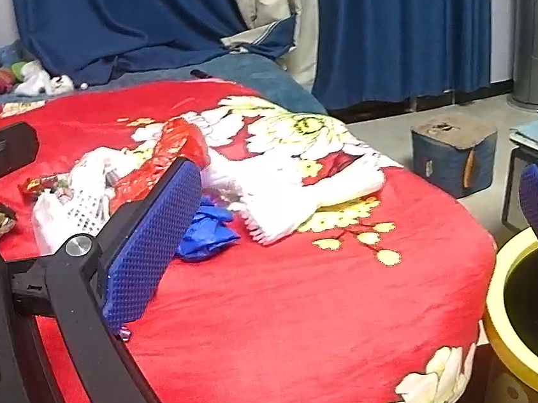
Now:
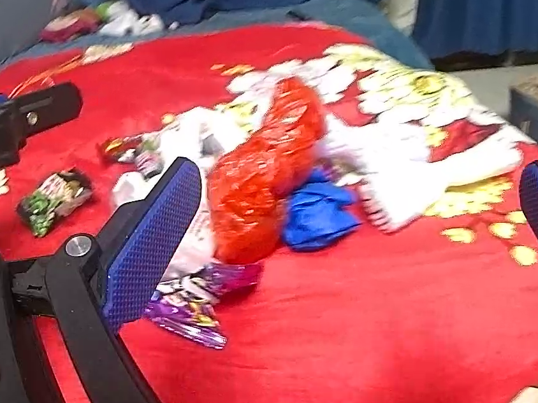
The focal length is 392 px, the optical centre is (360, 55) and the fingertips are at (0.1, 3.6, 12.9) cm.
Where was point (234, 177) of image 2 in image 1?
[128, 193]
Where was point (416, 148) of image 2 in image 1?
[290, 175]
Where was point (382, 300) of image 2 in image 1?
[261, 298]
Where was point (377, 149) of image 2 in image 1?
[253, 175]
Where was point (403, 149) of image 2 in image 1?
[278, 176]
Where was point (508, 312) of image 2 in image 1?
[375, 305]
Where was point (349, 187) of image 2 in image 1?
[233, 211]
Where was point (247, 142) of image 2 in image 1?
[139, 169]
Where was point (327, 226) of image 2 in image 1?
[208, 238]
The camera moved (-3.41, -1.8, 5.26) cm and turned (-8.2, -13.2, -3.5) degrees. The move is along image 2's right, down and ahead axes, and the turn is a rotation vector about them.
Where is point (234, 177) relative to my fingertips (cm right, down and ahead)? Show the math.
In image 1: (128, 193)
Lens distortion: too large to triangulate
Depth by eye ~ 21.0 cm
Right of the camera ~ -7.2 cm
Down from the camera ~ 7.1 cm
Offset = (right, down, depth) - fingertips = (-7.2, 7.1, 21.0) - (0.1, 3.6, 12.9) = (-7.3, 3.5, 8.1) cm
If I closed now, would that point be between the fingertips? no
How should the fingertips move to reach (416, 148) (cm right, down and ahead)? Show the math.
In image 1: (290, 175)
Lens distortion: too large to triangulate
Depth by eye ~ 32.4 cm
Right of the camera ~ 4.8 cm
Down from the camera ~ 7.9 cm
Offset = (right, down, depth) - fingertips = (4.8, 7.9, 32.4) - (0.1, 3.6, 12.9) = (4.7, 4.3, 19.5) cm
If I closed now, would that point be between the fingertips? no
